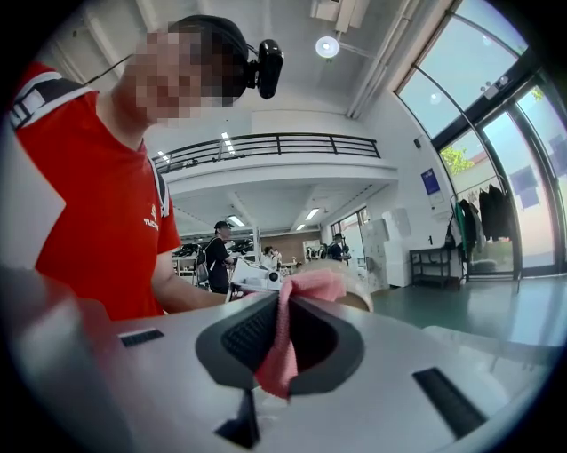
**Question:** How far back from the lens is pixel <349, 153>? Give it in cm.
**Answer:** The camera is 279.4 centimetres from pixel <349, 153>.

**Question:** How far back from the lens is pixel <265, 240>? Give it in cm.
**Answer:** The camera is 626.5 centimetres from pixel <265, 240>.

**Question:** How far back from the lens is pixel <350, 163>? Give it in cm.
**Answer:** The camera is 243.3 centimetres from pixel <350, 163>.

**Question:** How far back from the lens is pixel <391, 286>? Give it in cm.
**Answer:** The camera is 252.3 centimetres from pixel <391, 286>.

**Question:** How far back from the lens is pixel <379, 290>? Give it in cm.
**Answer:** The camera is 256.3 centimetres from pixel <379, 290>.

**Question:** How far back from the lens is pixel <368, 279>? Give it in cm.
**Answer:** The camera is 337.6 centimetres from pixel <368, 279>.

